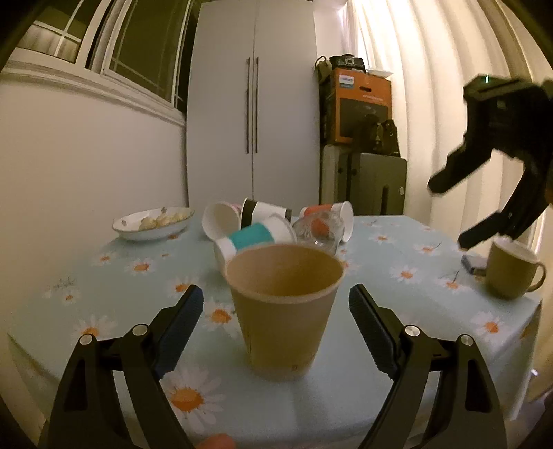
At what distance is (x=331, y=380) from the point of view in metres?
0.13

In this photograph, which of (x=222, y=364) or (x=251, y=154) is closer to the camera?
(x=222, y=364)

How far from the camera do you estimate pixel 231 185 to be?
60.97 inches

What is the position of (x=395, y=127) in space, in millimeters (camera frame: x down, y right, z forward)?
(-633, 722, 1049)

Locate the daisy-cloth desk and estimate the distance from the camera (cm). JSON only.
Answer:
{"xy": [397, 300], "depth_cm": 21.2}

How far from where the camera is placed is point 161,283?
0.815 ft

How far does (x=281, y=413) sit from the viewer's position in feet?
0.33

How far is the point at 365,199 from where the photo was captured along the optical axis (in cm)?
111.0

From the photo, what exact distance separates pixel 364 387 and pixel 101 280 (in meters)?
0.35

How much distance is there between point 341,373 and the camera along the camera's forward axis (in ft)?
0.43

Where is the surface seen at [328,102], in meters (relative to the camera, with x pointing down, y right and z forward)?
(-0.887, 0.354, 1.259)

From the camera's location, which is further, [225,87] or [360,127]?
[225,87]

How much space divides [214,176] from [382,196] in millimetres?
1168

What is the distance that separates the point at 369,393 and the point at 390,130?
131.8 centimetres

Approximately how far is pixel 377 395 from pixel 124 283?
31.5 centimetres

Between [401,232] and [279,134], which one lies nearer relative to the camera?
[401,232]

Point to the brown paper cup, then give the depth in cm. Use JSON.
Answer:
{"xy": [283, 307], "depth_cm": 9.5}

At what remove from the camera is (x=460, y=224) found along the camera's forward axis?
0.73 m

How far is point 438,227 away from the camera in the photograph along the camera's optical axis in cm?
87.8

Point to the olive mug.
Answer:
(509, 272)
